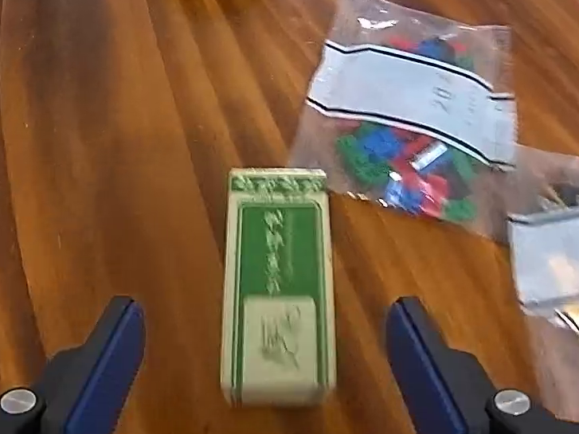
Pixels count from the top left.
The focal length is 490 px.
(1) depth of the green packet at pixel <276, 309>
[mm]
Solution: The depth is 133 mm.
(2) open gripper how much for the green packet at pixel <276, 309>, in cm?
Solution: It measures about 3.1 cm.
